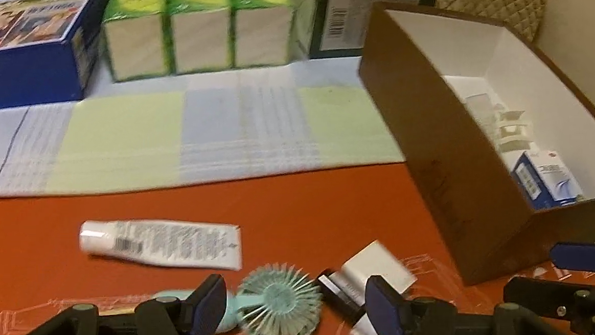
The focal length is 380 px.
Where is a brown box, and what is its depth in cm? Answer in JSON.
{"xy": [420, 55], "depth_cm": 35.9}
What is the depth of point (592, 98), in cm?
71.6
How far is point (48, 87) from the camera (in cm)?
39.5
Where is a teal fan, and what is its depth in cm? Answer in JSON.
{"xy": [278, 299], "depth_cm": 26.4}
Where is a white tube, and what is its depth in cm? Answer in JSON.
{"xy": [147, 242], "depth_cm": 30.3}
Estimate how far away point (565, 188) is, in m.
0.371
